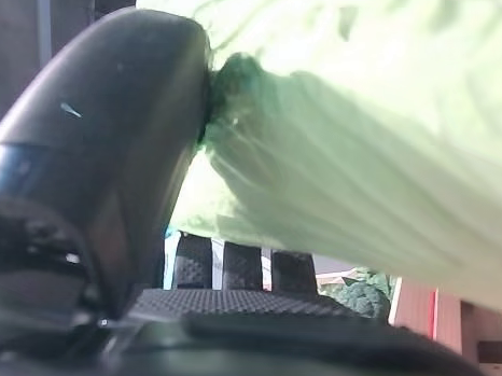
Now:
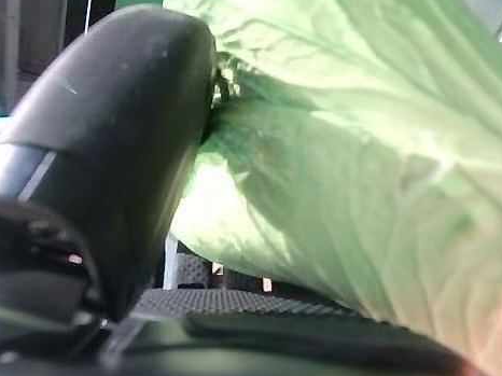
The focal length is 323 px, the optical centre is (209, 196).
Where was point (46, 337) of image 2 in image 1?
on the gripper
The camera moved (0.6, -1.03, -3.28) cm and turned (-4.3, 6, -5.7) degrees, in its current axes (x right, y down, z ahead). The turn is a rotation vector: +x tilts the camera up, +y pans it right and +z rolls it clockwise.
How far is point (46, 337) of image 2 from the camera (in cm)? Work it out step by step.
Same point in image 1: it moves with the camera, so can't triangulate
Estimated depth ≈ 5.0 cm
